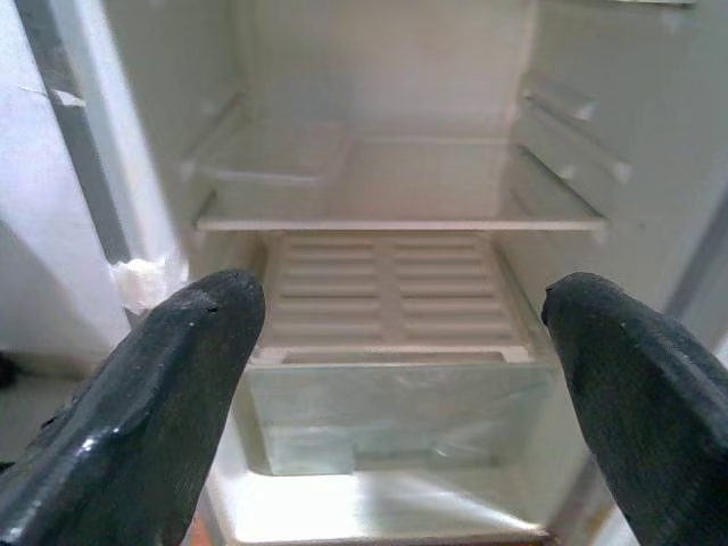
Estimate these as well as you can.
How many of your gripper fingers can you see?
I can see two gripper fingers.

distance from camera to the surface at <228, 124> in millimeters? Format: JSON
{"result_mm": 473}

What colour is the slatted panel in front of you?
Off-white

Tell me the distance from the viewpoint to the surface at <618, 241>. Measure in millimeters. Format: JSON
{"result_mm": 426}

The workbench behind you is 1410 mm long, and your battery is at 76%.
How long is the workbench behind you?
The workbench behind me is 1410 mm long.

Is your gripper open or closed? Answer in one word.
Open

